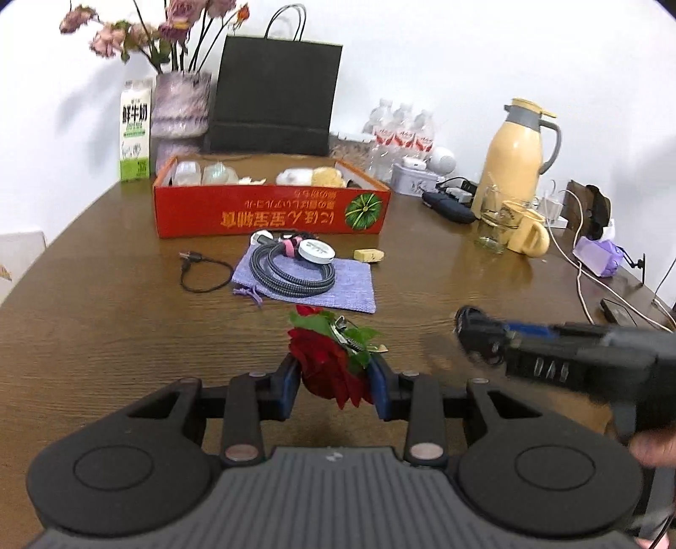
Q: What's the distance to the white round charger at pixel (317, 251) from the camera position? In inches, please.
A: 13.3
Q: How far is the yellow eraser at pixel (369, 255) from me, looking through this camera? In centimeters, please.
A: 37.6
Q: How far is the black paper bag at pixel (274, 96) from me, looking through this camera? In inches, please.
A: 22.1
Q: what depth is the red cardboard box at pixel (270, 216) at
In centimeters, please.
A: 39.8
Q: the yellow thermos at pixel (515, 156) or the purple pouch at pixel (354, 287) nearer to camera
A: purple pouch
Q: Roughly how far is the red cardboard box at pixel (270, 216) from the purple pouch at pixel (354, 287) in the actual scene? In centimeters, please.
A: 15.7
